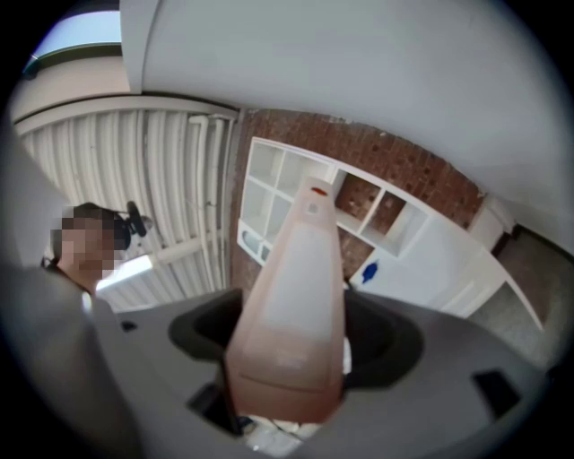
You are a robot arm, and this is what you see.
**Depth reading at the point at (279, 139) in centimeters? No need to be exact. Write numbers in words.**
one hundred eleven centimetres

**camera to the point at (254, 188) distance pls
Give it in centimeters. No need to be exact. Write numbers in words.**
one hundred fifteen centimetres

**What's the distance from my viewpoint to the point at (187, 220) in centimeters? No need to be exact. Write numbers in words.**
one hundred eighty-three centimetres

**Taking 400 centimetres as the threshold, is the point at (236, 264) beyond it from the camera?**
no

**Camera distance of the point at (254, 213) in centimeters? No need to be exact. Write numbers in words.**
one hundred thirty-three centimetres

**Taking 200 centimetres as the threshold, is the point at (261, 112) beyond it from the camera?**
no

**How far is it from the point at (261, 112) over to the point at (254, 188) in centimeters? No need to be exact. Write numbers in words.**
eighty-three centimetres

